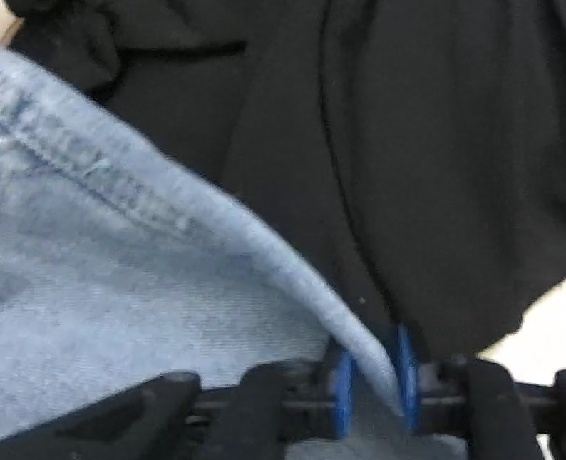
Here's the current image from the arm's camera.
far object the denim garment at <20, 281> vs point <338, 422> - The denim garment at <20, 281>
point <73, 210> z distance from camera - 13.3 centimetres
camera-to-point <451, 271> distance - 17.7 centimetres
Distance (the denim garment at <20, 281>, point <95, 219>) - 3.3 centimetres
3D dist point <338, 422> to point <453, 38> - 13.5 centimetres
